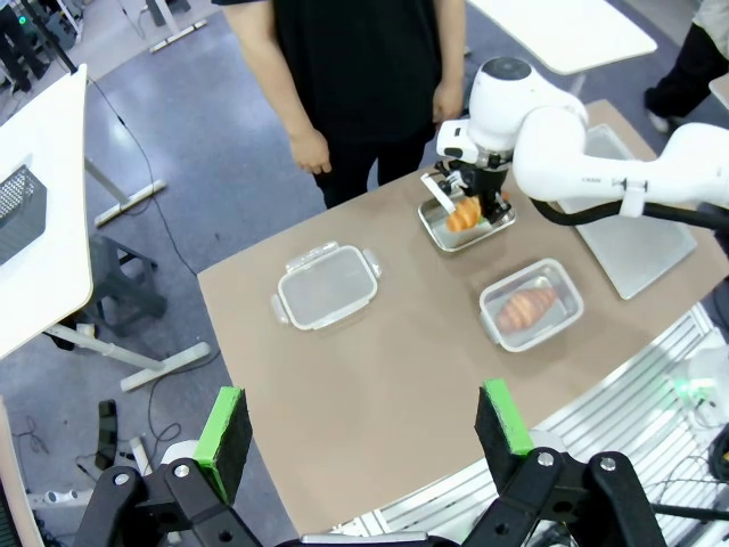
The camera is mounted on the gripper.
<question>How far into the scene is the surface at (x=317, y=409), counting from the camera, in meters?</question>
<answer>0.752 meters.</answer>
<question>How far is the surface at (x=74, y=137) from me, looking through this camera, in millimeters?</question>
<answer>1116 millimeters.</answer>
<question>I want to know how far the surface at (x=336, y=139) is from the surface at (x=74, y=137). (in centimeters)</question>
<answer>97.0 centimeters.</answer>
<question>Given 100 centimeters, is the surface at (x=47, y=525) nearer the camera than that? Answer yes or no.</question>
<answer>No.</answer>
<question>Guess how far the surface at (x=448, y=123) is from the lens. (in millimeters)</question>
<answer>657 millimeters.</answer>
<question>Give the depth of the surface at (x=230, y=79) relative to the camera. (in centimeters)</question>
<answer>237.4 centimeters.</answer>
